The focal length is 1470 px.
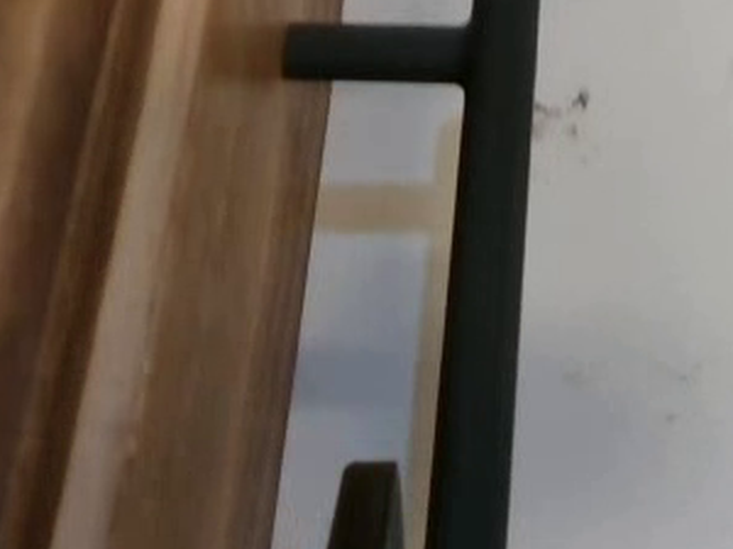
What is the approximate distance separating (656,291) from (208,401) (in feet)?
0.420

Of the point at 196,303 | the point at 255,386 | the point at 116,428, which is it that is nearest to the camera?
the point at 116,428

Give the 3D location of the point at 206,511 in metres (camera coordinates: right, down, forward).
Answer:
(-0.029, 0.044, 0.276)

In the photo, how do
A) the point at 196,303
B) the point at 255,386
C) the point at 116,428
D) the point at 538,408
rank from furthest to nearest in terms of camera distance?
the point at 538,408 → the point at 255,386 → the point at 196,303 → the point at 116,428

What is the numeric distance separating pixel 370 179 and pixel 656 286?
0.257 feet

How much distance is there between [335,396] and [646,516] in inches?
3.07

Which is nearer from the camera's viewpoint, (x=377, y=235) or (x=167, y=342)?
(x=167, y=342)

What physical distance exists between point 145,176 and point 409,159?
0.482 ft

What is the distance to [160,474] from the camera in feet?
0.809

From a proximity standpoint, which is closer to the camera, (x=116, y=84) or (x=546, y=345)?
(x=116, y=84)

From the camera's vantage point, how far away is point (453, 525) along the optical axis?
273mm

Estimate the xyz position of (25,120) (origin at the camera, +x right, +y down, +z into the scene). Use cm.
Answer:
(-5.4, -2.5, 23.9)

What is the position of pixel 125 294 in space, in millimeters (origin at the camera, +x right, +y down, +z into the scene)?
(-38, 3, 234)

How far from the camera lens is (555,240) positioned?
36.3 centimetres

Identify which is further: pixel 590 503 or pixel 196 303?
pixel 590 503

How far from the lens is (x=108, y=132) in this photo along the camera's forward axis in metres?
0.240

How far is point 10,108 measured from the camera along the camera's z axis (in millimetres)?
240

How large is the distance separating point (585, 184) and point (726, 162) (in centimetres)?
3.6

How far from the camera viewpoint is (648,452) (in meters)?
0.336

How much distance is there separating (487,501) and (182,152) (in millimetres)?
86

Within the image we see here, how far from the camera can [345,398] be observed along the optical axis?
353mm

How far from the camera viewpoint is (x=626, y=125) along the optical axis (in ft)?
1.230

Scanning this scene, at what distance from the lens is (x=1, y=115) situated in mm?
240
